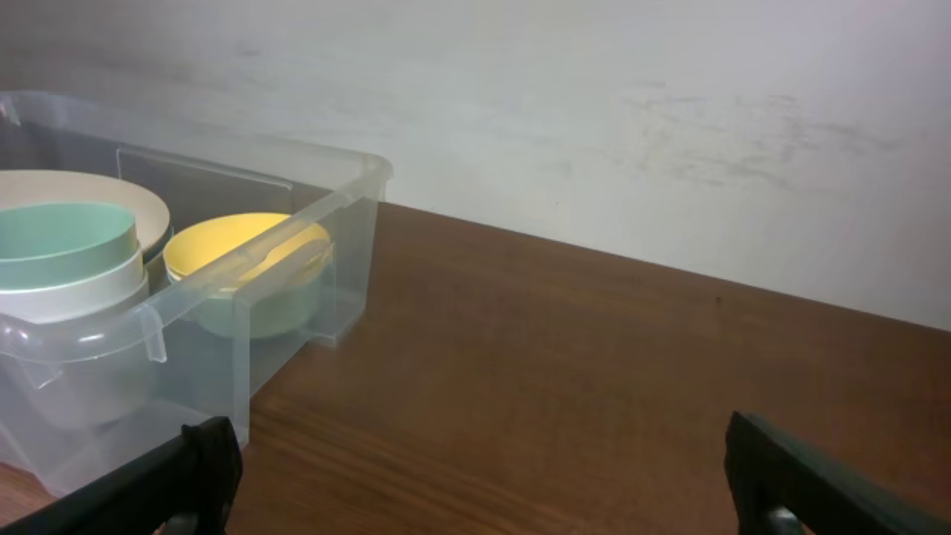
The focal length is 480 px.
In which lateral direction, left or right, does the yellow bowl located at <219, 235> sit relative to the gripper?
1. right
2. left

2

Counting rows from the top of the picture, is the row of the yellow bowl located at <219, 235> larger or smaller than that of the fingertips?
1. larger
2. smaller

2

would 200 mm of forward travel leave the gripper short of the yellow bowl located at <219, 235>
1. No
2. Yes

2

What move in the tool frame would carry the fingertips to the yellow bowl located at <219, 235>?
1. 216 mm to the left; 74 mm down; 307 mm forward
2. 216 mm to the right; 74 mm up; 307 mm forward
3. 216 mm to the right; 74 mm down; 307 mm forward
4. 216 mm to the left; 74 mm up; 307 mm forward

1

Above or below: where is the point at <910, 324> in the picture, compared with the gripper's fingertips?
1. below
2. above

2

